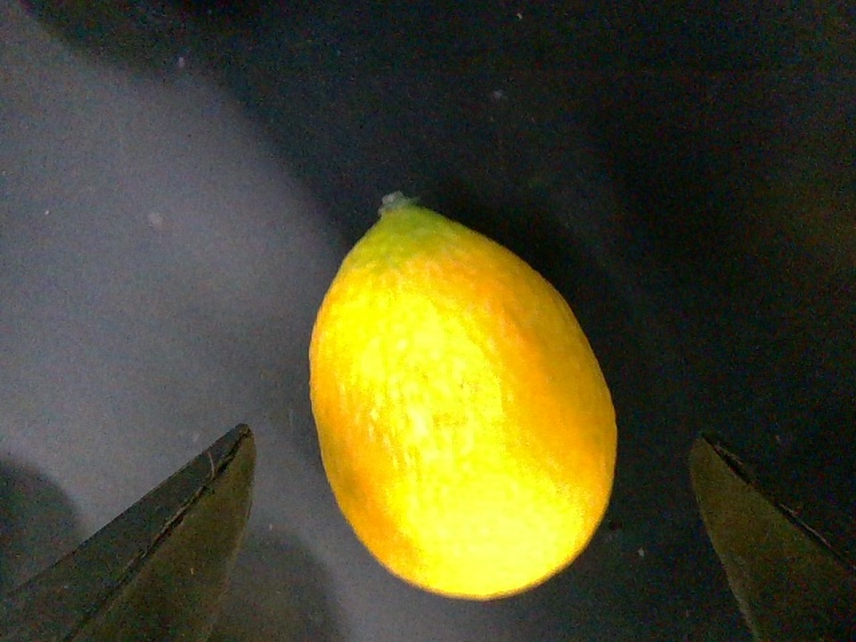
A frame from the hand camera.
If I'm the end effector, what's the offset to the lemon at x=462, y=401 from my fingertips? left by 2mm, up by 14mm, back by 4mm
